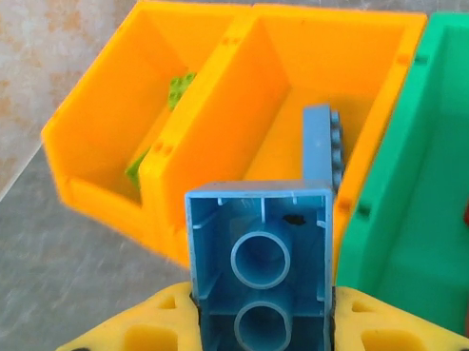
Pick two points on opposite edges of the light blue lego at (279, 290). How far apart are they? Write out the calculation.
True span: about 3.0 cm
Edges: (192, 290), (331, 290)
Apparent span = 331 - 192 = 139 px
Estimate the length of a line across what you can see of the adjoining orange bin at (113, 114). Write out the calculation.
True span: about 18.2 cm
Edges: (88, 215), (173, 3)
Apparent span = sqrt((173 - 88)^2 + (215 - 3)^2) = 228 px
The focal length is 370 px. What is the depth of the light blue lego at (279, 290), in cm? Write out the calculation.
Distance = focal length * true span / apparent span = 370 * 3.0 / 139 = 8.0 cm
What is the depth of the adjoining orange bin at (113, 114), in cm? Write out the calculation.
Distance = focal length * true span / apparent span = 370 * 18.2 / 228 = 29.5 cm
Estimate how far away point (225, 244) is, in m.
0.090
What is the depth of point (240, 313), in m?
0.081
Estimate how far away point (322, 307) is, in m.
0.084
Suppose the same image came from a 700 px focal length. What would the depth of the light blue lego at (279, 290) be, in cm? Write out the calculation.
Distance = focal length * true span / apparent span = 700 * 3.0 / 139 = 15.1 cm
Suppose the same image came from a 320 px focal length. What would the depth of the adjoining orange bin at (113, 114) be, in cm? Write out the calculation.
Distance = focal length * true span / apparent span = 320 * 18.2 / 228 = 25.5 cm
